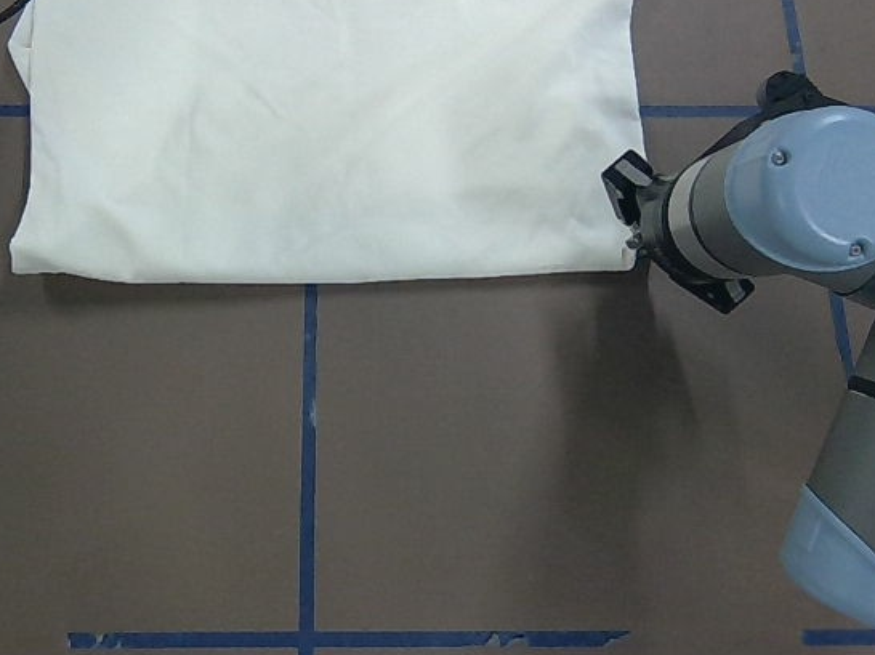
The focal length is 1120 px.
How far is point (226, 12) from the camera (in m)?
0.927
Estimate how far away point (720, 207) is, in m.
0.576
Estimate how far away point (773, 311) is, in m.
0.849
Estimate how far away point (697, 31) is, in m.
0.932
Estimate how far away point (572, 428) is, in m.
0.816
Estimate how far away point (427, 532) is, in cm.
78.5
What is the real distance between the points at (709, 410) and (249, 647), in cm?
36.9
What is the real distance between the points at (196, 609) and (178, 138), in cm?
34.7
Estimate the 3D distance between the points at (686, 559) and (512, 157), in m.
0.317
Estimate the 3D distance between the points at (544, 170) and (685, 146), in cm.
12.6
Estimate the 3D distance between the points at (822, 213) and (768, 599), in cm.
37.5
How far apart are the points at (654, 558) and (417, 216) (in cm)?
29.7
